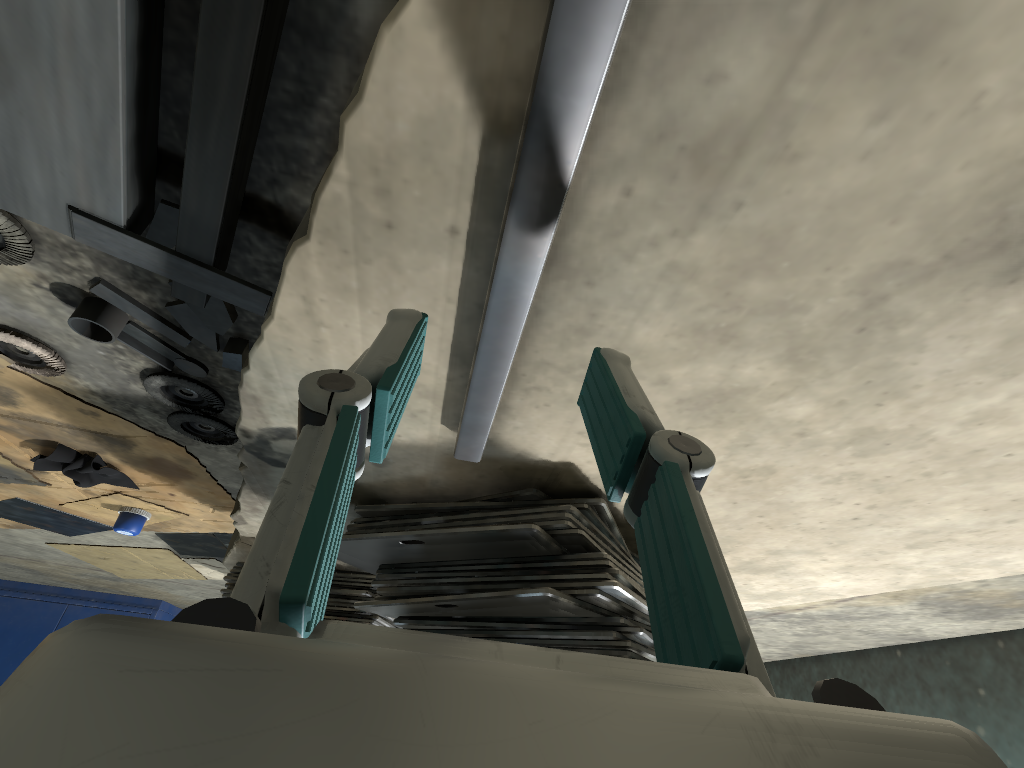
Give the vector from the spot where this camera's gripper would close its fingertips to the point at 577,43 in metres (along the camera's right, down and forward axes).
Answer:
(0.019, -0.089, -0.037)

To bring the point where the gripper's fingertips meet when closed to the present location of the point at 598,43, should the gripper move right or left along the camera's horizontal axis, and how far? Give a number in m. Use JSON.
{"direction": "right", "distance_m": 0.025}

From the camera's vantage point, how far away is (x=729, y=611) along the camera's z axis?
8.7 centimetres

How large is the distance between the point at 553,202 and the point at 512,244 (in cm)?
2.4

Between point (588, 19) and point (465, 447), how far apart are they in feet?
0.848

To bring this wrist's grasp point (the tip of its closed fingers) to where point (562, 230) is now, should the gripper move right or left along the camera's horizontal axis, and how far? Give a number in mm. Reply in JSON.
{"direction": "right", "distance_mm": 23}

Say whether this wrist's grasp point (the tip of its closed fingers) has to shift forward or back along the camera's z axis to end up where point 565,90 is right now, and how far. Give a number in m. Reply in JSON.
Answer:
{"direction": "back", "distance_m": 0.027}

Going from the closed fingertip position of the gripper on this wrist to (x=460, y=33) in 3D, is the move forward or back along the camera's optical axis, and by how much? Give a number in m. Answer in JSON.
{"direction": "back", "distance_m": 0.018}

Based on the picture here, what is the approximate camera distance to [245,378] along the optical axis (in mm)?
336

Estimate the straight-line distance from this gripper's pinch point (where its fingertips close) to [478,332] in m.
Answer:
0.105

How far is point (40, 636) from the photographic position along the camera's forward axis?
2.220 meters

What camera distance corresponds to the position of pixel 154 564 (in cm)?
166.2

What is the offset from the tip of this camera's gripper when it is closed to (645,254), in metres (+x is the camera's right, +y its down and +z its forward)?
(0.059, -0.054, 0.046)

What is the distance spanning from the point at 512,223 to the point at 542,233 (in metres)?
0.012

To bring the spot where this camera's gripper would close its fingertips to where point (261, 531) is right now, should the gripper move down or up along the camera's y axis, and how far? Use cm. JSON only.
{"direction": "down", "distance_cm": 2.6}

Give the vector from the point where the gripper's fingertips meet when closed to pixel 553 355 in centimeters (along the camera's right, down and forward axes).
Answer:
(2.5, -1.5, 11.1)

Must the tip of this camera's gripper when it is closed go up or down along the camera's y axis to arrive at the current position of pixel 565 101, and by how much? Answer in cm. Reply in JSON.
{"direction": "up", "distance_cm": 8.1}

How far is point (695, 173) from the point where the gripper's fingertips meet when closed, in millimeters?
102

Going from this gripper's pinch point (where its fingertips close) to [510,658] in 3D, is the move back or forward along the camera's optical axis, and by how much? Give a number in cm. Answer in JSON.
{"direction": "back", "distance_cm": 11.5}

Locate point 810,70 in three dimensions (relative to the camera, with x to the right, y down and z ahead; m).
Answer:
(0.090, -0.094, 0.154)
